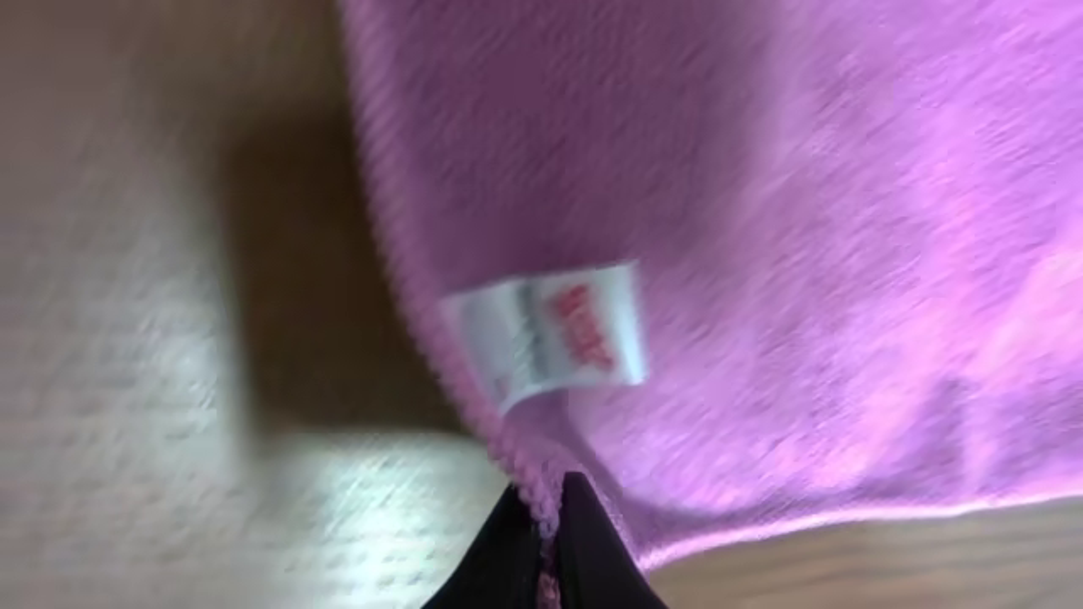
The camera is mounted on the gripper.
### Looking at this picture, how long is the white tag?
approx. 3.4 centimetres

### How much jaw opening does the white tag require?
approx. 2.2 centimetres

